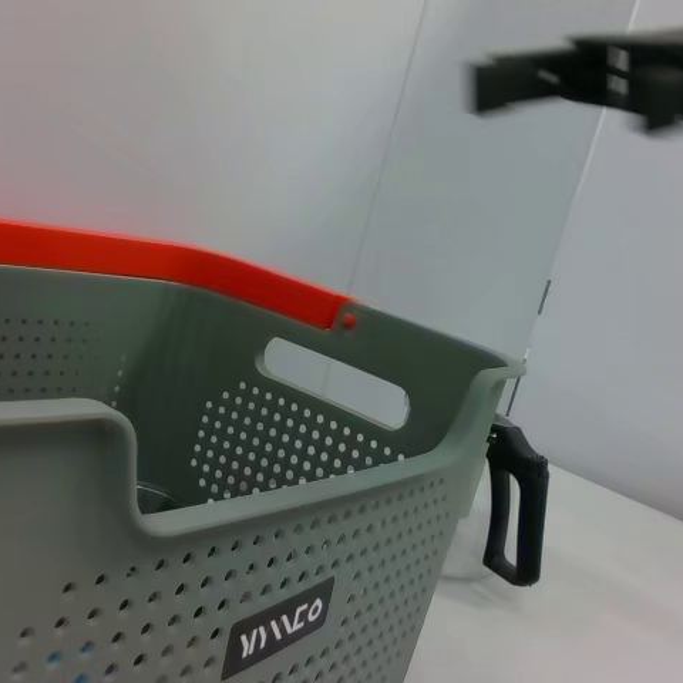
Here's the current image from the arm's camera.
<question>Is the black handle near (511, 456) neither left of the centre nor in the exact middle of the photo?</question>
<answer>yes</answer>
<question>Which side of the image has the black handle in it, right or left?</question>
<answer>right</answer>
